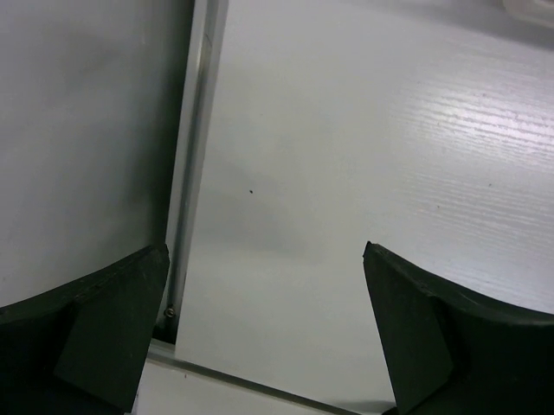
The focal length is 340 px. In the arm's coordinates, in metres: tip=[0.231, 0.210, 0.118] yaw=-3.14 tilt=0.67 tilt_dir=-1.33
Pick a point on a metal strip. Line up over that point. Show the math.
Metal strip: at (195, 147)
Where the gripper would land: (297, 200)
Offset right in the image ≈ -0.080 m
Offset up in the image ≈ 0.039 m
Image right, in the arm's axes = (cos(yaw), sin(yaw)) = (cos(-3.14), sin(-3.14)) = (-1.000, -0.002)
Image up, in the arm's axes = (-sin(yaw), cos(yaw)) = (0.002, -1.000)
Move = offset right * image right + offset up * image up = -0.080 * (-1.000, -0.002) + 0.039 * (0.002, -1.000) = (0.080, -0.039) m
Target = tip + move = (0.231, 0.210) + (0.080, -0.039) = (0.311, 0.171) m
Distance to move = sqrt(0.080^2 + (-0.039)^2) = 0.089 m
Lined up before moving (within 0.02 m)? 0.089 >= 0.02, so no
